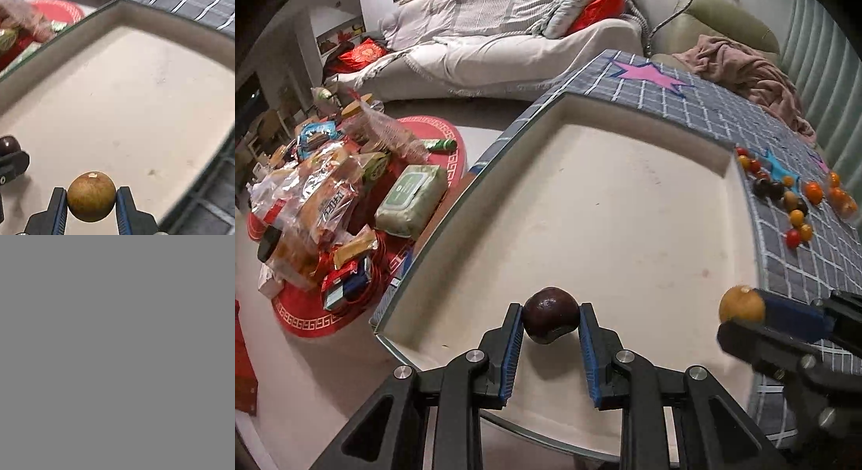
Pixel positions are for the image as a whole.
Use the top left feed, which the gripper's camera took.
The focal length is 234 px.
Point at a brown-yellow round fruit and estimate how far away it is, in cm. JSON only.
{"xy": [91, 196], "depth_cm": 10.8}
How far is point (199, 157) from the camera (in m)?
0.171
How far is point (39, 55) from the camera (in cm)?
25.2
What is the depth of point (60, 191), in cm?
11.4
